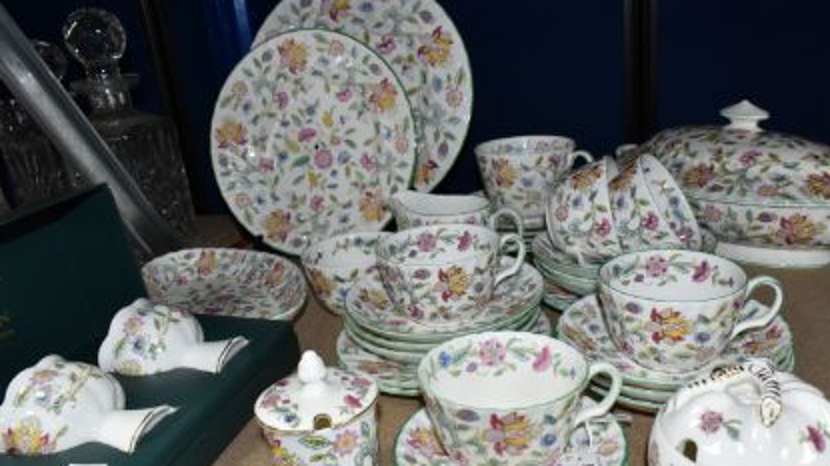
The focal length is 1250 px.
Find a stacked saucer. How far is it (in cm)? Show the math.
Location: (667, 383)
Edges: (561, 339), (793, 353)
Span in the image = √((793 − 561)² + (353 − 339)²) = 232 px
True span ≈ 16.7 cm
Depth = focal length × true span / span in the image = 1250 × 16.7 / 232 = 90.0 cm
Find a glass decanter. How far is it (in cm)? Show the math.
Location: (125, 121)
Edges: (75, 13), (189, 235)
Span in the image = √((189 − 75)² + (235 − 13)²) = 250 px
True span ≈ 24.1 cm
Depth = focal length × true span / span in the image = 1250 × 24.1 / 250 = 120.5 cm
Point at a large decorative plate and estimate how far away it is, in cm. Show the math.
Location: (311, 139)
Edges: (285, 251), (335, 33)
Span in the image = √((335 − 285)² + (251 − 33)²) = 224 px
True span ≈ 20.6 cm
Depth = focal length × true span / span in the image = 1250 × 20.6 / 224 = 115.0 cm
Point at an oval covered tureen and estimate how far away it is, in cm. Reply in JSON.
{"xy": [777, 191], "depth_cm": 104.6}
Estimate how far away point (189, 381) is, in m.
0.88
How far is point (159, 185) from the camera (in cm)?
124.2
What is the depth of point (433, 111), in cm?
118.4
